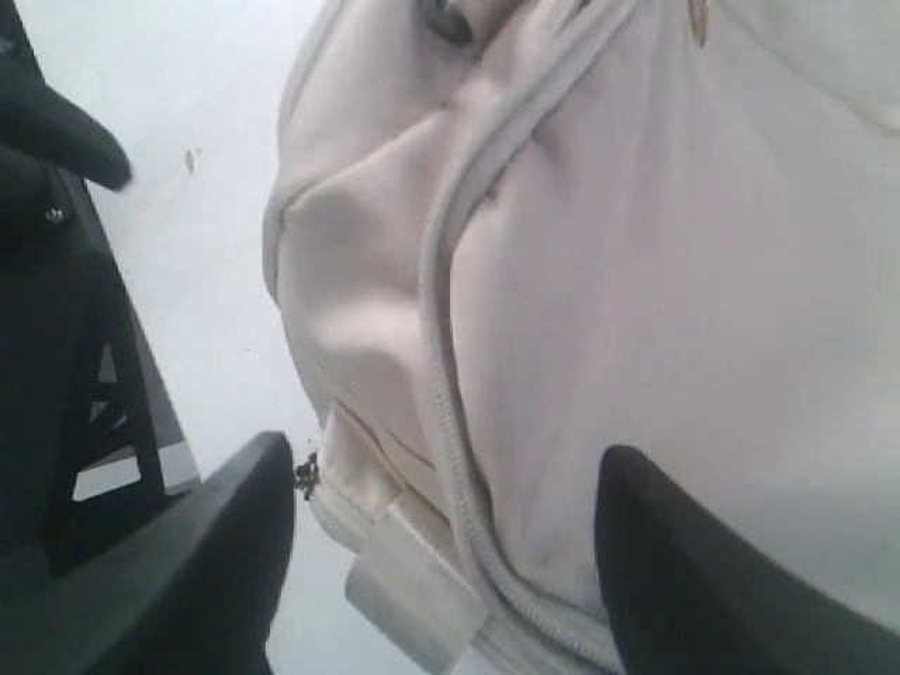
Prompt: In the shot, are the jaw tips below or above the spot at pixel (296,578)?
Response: above

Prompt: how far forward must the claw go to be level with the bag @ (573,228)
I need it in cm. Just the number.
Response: 11.1

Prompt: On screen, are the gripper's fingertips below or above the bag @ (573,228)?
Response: below

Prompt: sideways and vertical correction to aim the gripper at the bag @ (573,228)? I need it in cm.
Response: 4.1 right and 2.0 up

